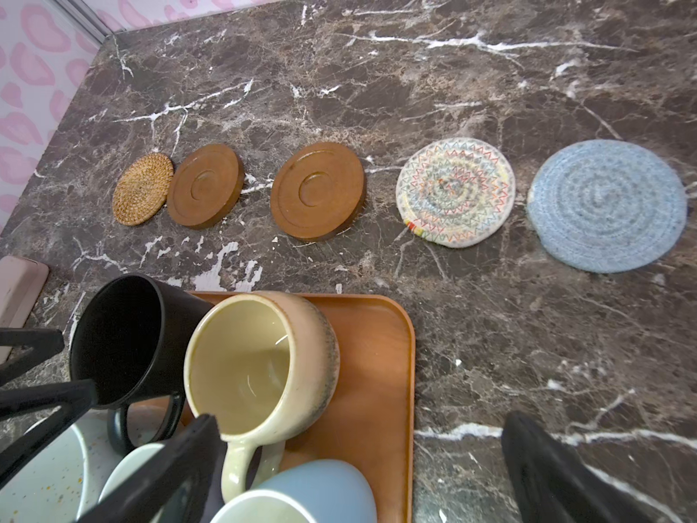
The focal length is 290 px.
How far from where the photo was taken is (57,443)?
24.2 cm

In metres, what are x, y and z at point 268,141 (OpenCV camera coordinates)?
(-0.101, -0.142, 0.377)

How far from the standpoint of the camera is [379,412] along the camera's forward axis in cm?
23.9

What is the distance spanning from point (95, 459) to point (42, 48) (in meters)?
0.762

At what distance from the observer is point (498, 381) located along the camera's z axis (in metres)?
0.221

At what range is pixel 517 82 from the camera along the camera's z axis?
0.288 metres

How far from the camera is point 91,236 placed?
43.6 centimetres

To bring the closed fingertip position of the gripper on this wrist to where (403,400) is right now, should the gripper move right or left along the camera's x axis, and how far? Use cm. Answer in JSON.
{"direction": "right", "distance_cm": 4.2}

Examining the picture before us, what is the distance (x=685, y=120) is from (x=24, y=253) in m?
0.826

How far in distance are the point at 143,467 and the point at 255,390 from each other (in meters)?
0.181

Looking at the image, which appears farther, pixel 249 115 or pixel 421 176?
pixel 249 115

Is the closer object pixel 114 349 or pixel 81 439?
pixel 81 439

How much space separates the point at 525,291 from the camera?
0.232 meters

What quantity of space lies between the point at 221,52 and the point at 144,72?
6.60 inches

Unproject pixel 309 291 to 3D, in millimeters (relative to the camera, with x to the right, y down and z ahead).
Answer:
(-38, 28, 295)

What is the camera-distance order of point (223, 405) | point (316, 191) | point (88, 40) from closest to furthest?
1. point (223, 405)
2. point (316, 191)
3. point (88, 40)

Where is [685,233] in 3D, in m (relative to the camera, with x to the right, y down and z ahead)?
(0.249, -0.019, 0.208)

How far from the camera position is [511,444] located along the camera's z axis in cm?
8.7

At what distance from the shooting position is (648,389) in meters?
0.191

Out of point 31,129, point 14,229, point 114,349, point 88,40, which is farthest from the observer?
point 88,40

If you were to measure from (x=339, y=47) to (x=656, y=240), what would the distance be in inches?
15.25

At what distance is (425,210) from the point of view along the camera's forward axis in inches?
10.75

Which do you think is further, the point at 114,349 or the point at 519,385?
the point at 114,349

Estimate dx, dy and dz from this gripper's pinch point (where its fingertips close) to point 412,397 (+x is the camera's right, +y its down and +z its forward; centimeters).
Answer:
(4.7, 4.7, 12.9)

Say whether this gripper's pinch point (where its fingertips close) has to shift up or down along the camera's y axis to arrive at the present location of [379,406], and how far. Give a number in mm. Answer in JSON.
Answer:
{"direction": "down", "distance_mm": 61}

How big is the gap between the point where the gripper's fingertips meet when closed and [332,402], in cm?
17.2

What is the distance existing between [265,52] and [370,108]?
21.2cm
